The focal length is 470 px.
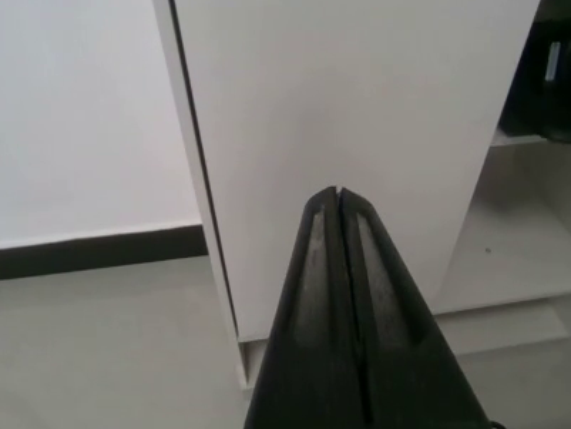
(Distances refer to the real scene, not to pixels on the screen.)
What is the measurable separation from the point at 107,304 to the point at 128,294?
0.087ft

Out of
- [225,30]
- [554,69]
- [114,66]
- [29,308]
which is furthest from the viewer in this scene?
[29,308]

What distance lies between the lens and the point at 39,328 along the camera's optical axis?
1.797ft

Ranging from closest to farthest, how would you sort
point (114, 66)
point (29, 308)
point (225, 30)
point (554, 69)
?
point (225, 30) < point (554, 69) < point (114, 66) < point (29, 308)

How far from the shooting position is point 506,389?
0.490 metres

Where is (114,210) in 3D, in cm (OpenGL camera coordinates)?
(-19.8, 0.5, -54.8)

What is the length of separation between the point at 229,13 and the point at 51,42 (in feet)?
0.915

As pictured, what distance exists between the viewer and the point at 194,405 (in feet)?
1.597

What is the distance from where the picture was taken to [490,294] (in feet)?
1.474

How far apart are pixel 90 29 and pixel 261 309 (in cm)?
28.6

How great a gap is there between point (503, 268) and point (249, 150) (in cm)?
32.8

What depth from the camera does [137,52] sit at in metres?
0.432

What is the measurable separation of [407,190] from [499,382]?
31.0 cm

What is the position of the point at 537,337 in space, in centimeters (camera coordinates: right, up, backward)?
(29.0, -14.1, -52.1)

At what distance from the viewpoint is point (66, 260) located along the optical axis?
576 mm

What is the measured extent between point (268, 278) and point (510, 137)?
0.213 meters

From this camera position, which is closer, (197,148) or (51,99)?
(197,148)

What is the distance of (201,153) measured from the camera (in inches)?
10.46

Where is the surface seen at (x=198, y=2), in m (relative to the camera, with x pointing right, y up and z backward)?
(-0.039, 0.095, -0.210)

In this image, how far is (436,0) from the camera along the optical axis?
226 millimetres

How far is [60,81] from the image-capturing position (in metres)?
0.443

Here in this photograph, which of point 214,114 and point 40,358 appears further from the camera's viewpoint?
point 40,358

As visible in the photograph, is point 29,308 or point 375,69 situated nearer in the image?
point 375,69
